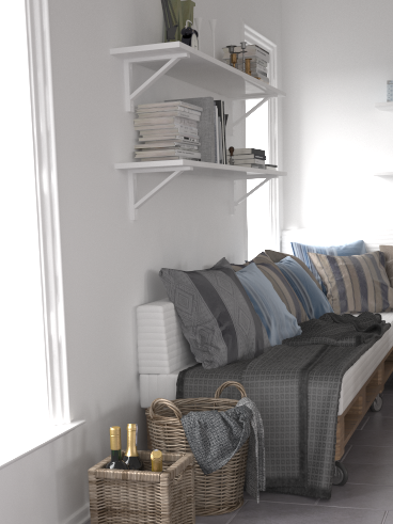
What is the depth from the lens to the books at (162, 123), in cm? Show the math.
Edges: (133, 124), (198, 121)
True size across the line of sight ≈ 26.0 cm
Size in the image = √((198 - 133)² + (124 - 121)²) = 65 px
Focal length ≈ 950 px
Distance from the camera = focal length × true size / size in the image = 950 × 26.0 / 65 = 380.0 cm
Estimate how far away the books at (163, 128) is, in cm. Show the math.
Edges: (136, 129), (197, 130)
True size across the line of sight ≈ 24.8 cm
Size in the image = √((197 - 136)² + (130 - 129)²) = 61 px
Distance from the camera = focal length × true size / size in the image = 950 × 24.8 / 61 = 386.2 cm
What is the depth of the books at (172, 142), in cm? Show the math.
Edges: (138, 143), (198, 143)
True size across the line of sight ≈ 24.4 cm
Size in the image = 198 - 138 = 60 px
Distance from the camera = focal length × true size / size in the image = 950 × 24.4 / 60 = 386.3 cm
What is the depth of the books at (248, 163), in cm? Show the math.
Edges: (231, 161), (265, 164)
True size across the line of sight ≈ 17.1 cm
Size in the image = √((265 - 231)² + (164 - 161)²) = 34 px
Distance from the camera = focal length × true size / size in the image = 950 × 17.1 / 34 = 477.8 cm
